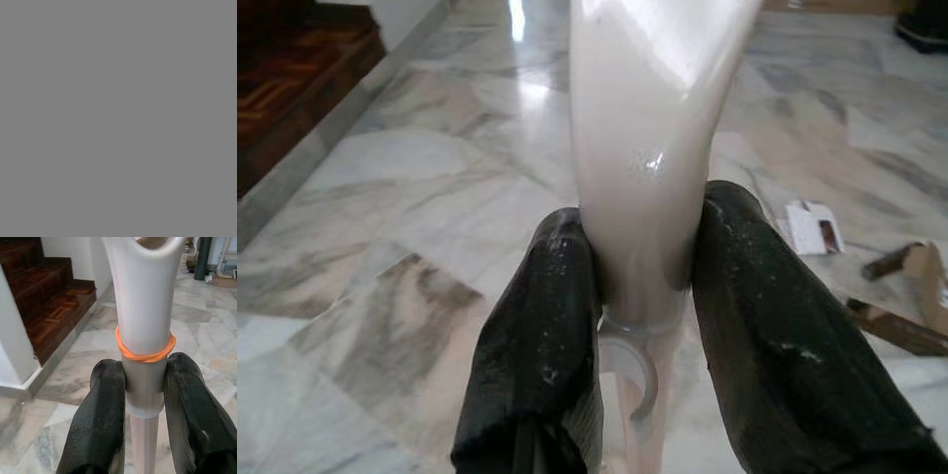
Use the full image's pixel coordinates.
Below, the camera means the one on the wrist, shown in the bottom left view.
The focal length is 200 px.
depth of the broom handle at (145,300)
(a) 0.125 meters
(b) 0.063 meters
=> (b) 0.063 meters
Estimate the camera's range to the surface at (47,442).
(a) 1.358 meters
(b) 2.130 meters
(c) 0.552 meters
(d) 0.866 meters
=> (d) 0.866 meters
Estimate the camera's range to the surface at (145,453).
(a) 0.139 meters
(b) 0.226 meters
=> (a) 0.139 meters
